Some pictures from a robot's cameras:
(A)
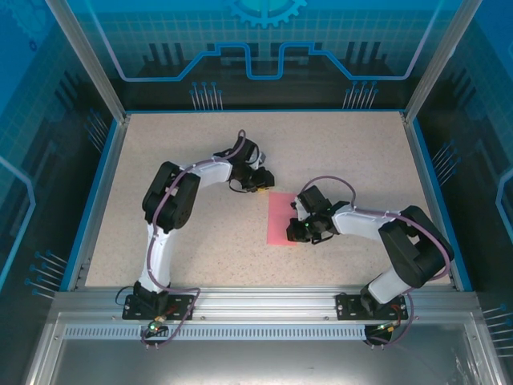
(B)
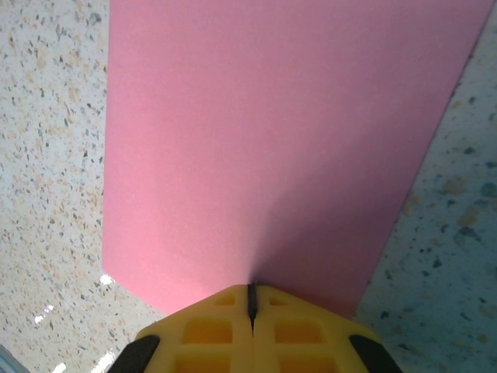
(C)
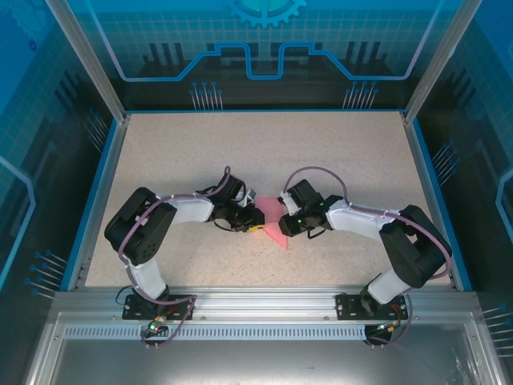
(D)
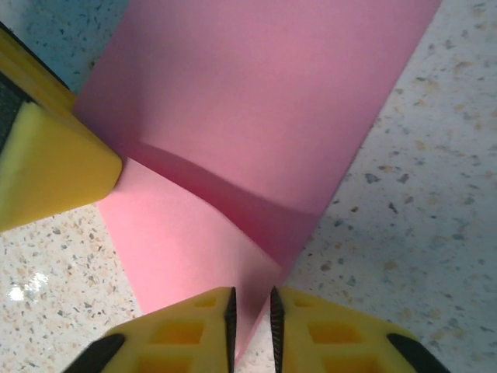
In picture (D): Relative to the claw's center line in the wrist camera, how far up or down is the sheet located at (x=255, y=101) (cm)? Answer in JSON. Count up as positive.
{"up_cm": 5.2}
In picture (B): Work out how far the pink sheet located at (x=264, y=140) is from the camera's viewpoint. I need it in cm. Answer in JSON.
{"answer_cm": 7.9}
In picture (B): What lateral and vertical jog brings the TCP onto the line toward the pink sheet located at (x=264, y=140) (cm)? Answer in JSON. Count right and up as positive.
{"right_cm": 0.2, "up_cm": 4.9}
